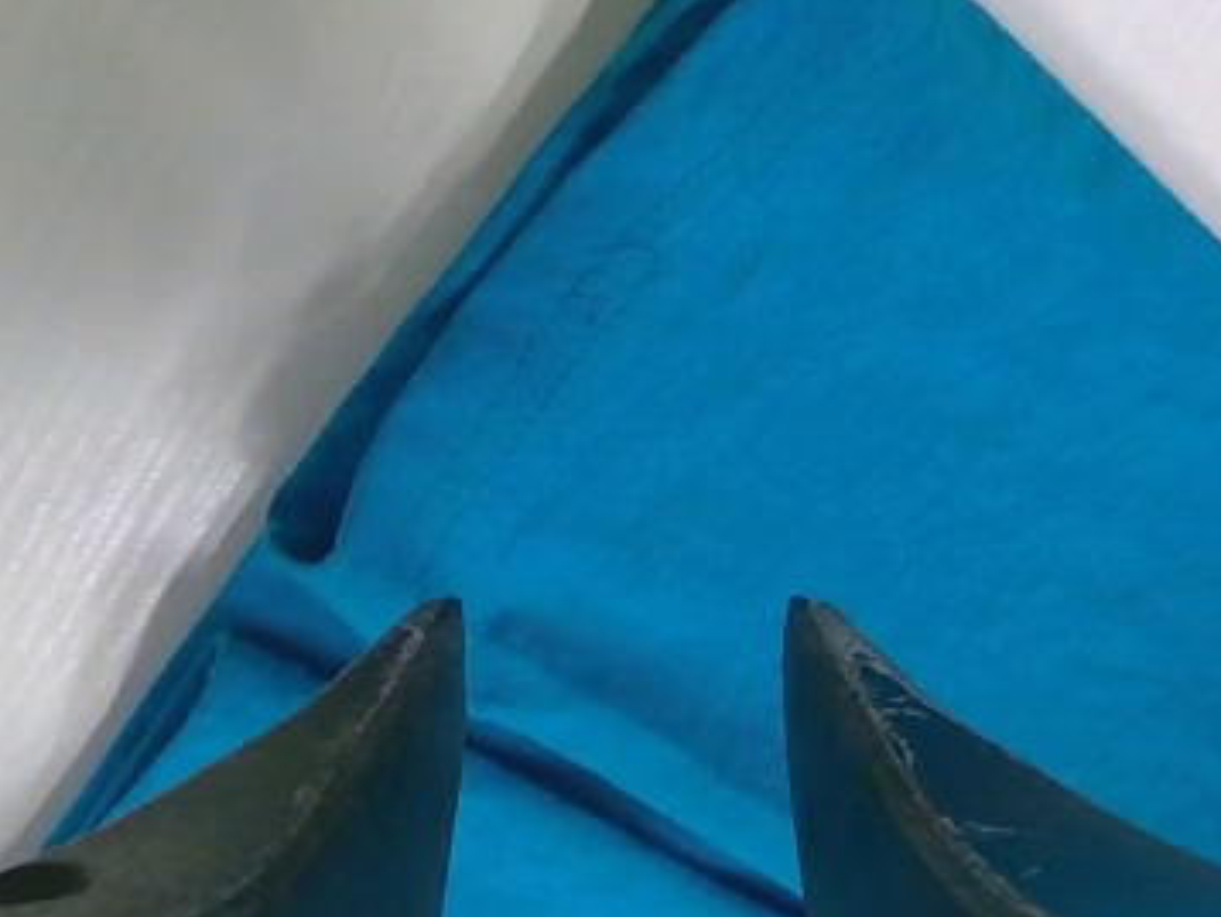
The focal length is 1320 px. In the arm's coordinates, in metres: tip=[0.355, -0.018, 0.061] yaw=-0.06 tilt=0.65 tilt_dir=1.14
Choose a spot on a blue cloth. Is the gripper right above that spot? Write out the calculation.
Blue cloth: pixel (825, 316)
Where the gripper would land: (543, 521)
Offset right in the image ≈ 0.042 m
Offset up in the image ≈ 0.029 m
Image right, in the arm's axes = (cos(yaw), sin(yaw)) = (cos(-0.06), sin(-0.06)) = (0.998, -0.060)
Image up, in the arm's axes = (-sin(yaw), cos(yaw)) = (0.060, 0.998)
Move = offset right · image right + offset up · image up = 0.042 · (0.998, -0.060) + 0.029 · (0.060, 0.998) = (0.044, 0.026) m
Goal = tip + move = (0.355, -0.018) + (0.044, 0.026) = (0.399, 0.008) m
Length of the move = √(0.044² + 0.026²) = 0.051 m
Lined up (within 0.02 m)? 0.051 ≥ 0.02, so no
